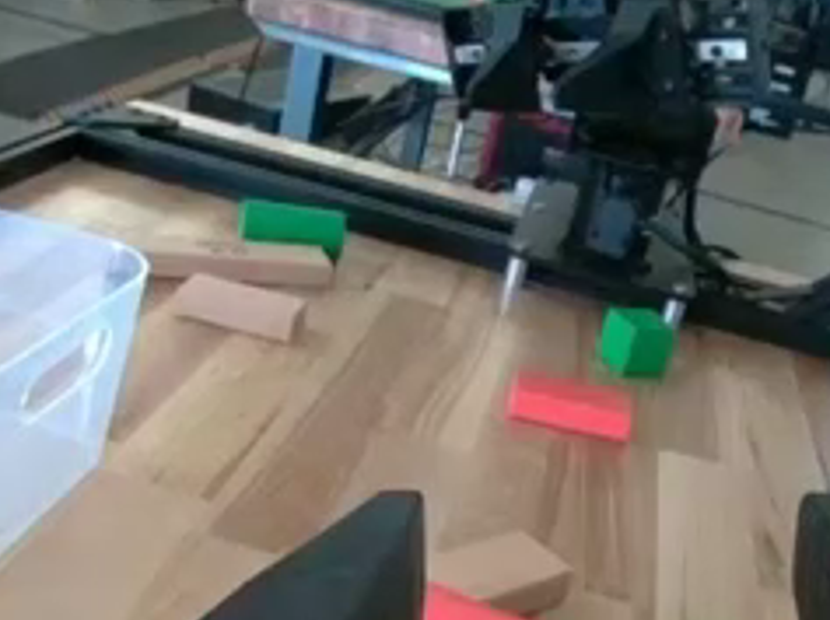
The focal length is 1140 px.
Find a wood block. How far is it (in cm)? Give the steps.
Location: (218, 302)
Edges: (180, 291), (298, 322)
Apparent size = √((298 - 180)² + (322 - 291)²) = 122 px
Physical size ≈ 6.6 cm
Distance from the camera = focal length · physical size / apparent size = 1140 · 6.6 / 122 = 61.7 cm
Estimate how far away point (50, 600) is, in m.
0.360
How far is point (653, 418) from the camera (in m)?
0.601
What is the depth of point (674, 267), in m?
0.768
